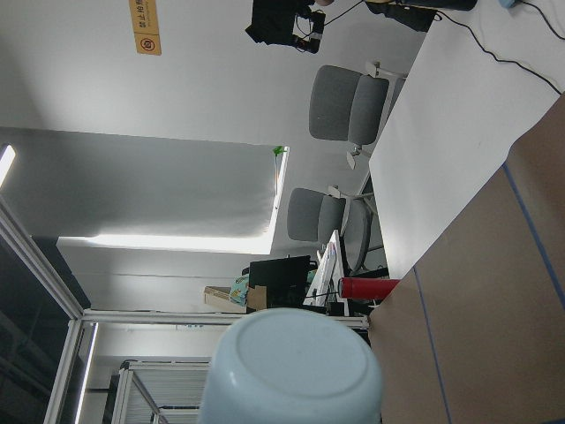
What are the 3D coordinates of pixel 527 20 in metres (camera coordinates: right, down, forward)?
(0.493, -0.384, 0.821)

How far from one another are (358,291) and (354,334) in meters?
1.128

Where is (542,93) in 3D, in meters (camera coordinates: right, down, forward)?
(0.491, -0.223, 0.771)

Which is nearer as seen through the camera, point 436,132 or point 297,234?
point 436,132

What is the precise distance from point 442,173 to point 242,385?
1.110 metres

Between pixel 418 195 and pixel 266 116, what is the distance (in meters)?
2.035

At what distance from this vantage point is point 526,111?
81.2 centimetres

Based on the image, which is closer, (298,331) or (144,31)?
(298,331)

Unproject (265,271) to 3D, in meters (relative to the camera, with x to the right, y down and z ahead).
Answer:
(-0.095, 0.316, 2.116)

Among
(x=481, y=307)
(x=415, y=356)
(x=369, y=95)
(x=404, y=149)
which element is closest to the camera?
(x=481, y=307)

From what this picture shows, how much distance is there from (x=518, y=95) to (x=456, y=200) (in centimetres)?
30.3

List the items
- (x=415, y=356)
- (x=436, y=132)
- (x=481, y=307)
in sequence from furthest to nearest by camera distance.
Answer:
(x=436, y=132) > (x=415, y=356) > (x=481, y=307)

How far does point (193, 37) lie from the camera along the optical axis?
2580 mm

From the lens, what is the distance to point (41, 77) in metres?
2.763

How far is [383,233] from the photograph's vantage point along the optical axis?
153.3cm

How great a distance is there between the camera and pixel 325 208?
120.66 inches

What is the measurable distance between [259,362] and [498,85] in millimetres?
965

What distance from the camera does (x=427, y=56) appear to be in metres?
1.250

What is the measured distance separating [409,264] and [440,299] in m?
0.408

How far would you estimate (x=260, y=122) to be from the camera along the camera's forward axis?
315.6 centimetres

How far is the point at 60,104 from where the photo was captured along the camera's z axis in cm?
294.8

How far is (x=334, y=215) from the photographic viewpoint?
9.988 ft

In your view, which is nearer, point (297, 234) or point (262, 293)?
point (262, 293)
